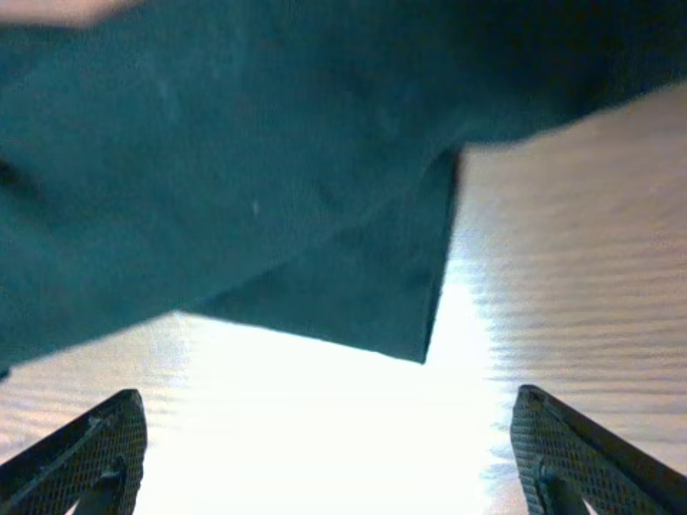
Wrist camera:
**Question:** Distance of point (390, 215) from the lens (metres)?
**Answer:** Its depth is about 0.189 metres.

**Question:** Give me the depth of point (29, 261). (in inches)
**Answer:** Close to 8.8 inches.

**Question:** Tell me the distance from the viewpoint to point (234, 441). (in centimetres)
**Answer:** 25.0 centimetres, roughly.

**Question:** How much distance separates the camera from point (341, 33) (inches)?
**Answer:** It's about 6.6 inches away.

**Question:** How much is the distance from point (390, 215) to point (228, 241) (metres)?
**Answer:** It comes to 0.071 metres.

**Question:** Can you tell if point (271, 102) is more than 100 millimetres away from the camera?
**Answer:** Yep.

